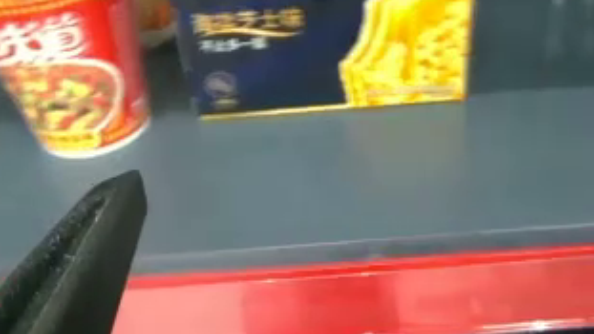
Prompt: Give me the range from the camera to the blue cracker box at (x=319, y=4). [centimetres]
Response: 33.3 centimetres

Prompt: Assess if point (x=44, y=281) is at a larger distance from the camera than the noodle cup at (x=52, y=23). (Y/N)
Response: N

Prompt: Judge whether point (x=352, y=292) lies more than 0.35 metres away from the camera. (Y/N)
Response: N

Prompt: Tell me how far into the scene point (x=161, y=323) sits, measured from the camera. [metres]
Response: 0.269 metres

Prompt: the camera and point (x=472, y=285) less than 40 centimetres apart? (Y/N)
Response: Y

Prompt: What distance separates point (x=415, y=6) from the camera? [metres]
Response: 0.332 metres

